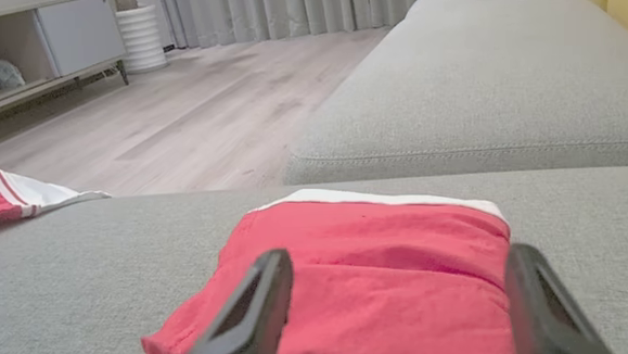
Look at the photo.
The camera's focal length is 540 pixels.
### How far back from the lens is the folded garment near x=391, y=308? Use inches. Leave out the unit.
8.0

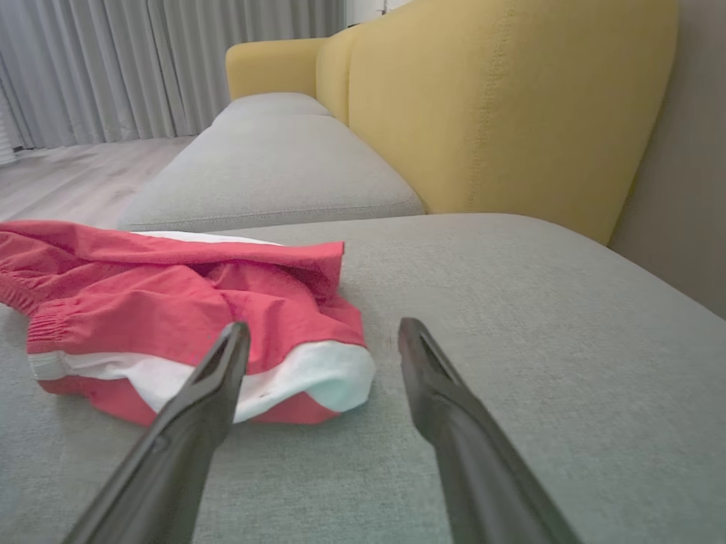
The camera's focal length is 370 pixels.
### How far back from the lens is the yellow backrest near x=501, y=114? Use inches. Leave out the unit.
22.5

